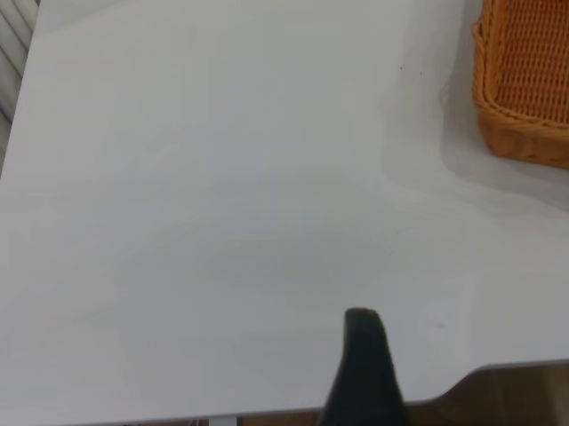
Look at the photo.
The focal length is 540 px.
the spot at pixel (305, 161) depth (from camera) (cm): 56
distance camera to the spot at pixel (386, 370) (cm): 10
d(the spot at pixel (305, 161), the spot at pixel (551, 223)) (cm): 24
depth reading for the spot at pixel (285, 99) (cm): 60
the spot at pixel (285, 99) → the spot at pixel (386, 370) length (cm): 53
